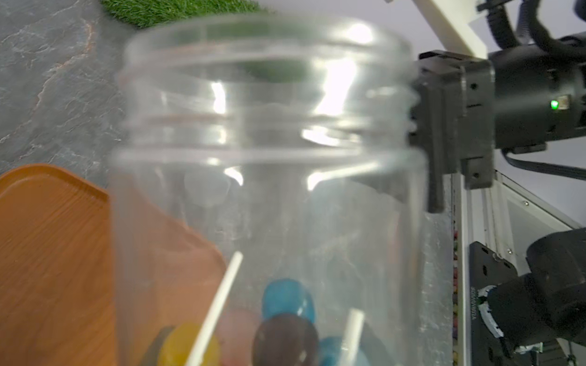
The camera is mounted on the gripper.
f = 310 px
1. How far is the point at (x=6, y=260) from where the picture was taken in centimeters? Format: JSON
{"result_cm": 22.5}
2. I need the actual distance from the point at (x=539, y=70) to the point at (x=6, y=260), not the on-screen one. Answer in centimeters. Format: JSON
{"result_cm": 36.7}
3. between the point at (x=47, y=286) and the point at (x=1, y=82) which is further from camera
Format: JSON
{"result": "point at (x=1, y=82)"}
4. What distance is the point at (x=539, y=70) from the camera at in centimeters? Format: JSON
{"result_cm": 17.0}
